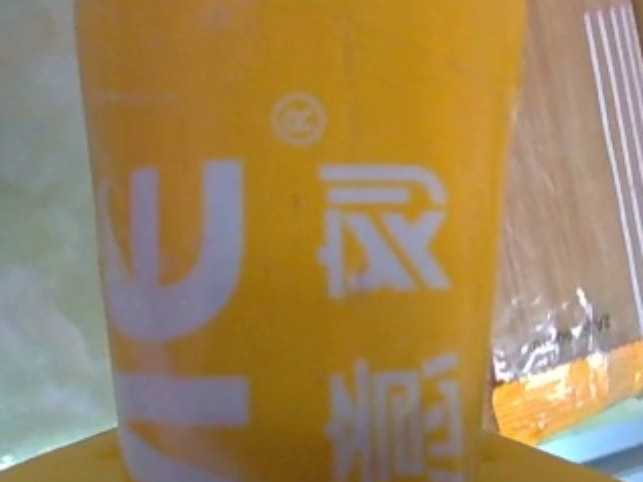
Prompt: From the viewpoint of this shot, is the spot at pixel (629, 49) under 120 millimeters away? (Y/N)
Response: N

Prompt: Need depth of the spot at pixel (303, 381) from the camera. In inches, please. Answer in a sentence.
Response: Looking through the camera, the spot at pixel (303, 381) is about 2.1 inches away.

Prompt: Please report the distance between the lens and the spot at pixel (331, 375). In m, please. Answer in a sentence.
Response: The spot at pixel (331, 375) lies at roughly 0.053 meters from the camera.

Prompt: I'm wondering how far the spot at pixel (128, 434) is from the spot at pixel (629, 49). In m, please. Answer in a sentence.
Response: distance from the spot at pixel (629, 49) to the spot at pixel (128, 434) is roughly 0.215 meters

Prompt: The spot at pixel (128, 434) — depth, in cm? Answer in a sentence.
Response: Relative to the camera, the spot at pixel (128, 434) sits at a depth of 5.8 centimeters.

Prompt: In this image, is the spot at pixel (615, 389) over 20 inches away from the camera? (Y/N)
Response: N

